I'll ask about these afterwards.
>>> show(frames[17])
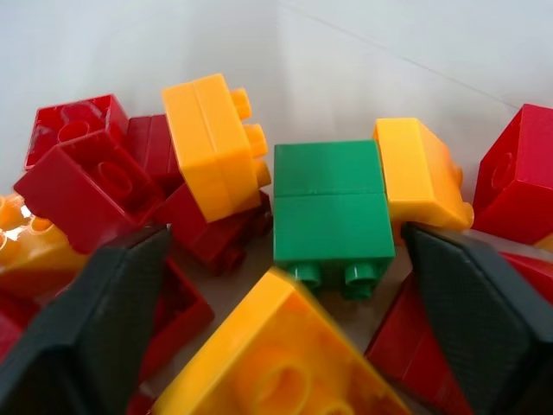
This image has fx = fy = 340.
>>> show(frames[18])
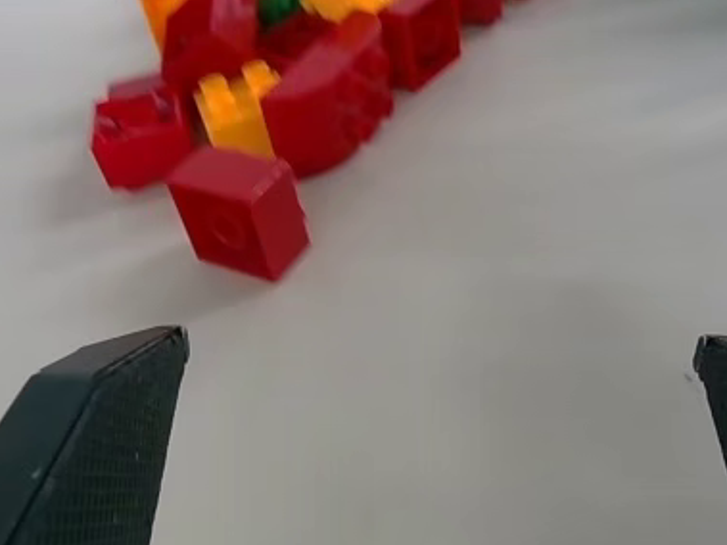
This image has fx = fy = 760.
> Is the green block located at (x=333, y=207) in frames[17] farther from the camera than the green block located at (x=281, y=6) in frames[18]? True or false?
false
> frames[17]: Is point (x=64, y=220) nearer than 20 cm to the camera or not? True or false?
true
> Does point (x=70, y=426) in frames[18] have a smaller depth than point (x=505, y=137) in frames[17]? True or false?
true
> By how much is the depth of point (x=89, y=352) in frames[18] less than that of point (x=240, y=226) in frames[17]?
2.2 cm
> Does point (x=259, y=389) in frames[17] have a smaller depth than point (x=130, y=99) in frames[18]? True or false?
true
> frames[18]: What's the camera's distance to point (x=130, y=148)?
24.8 cm
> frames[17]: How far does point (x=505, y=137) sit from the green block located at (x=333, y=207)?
6.7 cm
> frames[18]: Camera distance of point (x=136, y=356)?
8.5 cm
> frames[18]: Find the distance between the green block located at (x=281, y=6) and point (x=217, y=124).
7.0 cm
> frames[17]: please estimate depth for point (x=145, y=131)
12.6 cm
